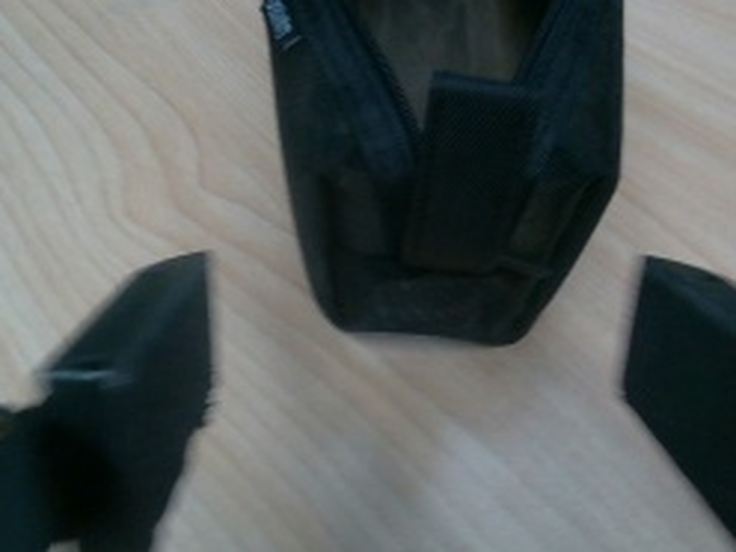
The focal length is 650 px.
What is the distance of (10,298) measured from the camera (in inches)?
7.04

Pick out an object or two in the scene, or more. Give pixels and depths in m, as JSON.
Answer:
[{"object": "black pouch", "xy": [446, 123], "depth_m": 0.109}]

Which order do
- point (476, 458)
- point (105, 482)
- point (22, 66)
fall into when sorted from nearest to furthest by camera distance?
point (105, 482) < point (476, 458) < point (22, 66)

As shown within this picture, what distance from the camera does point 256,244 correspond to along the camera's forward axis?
0.631 feet

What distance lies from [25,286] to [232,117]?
91 mm

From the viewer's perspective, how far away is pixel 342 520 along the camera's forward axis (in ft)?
0.470

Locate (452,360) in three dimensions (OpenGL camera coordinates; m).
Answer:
(0.022, -0.022, -0.169)

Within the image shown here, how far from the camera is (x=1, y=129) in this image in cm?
22.4

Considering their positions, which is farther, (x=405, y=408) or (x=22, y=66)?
(x=22, y=66)

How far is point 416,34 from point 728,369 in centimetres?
21.5

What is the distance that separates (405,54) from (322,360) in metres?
0.139

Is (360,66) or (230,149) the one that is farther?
(230,149)

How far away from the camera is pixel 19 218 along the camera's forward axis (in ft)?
0.647

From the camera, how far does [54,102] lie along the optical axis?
23.4 centimetres

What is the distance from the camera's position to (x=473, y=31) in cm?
26.3

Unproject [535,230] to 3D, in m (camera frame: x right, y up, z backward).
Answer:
(0.035, 0.010, -0.135)

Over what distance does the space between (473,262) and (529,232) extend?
1.3cm

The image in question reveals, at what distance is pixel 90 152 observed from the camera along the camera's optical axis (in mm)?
216
